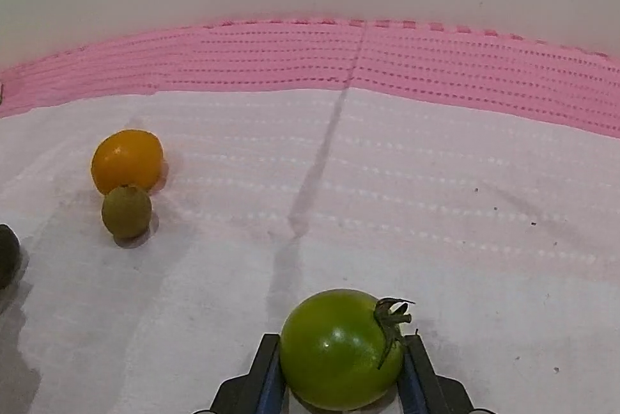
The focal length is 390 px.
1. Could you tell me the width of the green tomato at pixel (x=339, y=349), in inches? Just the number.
1.4
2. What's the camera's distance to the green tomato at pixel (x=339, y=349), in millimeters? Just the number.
99
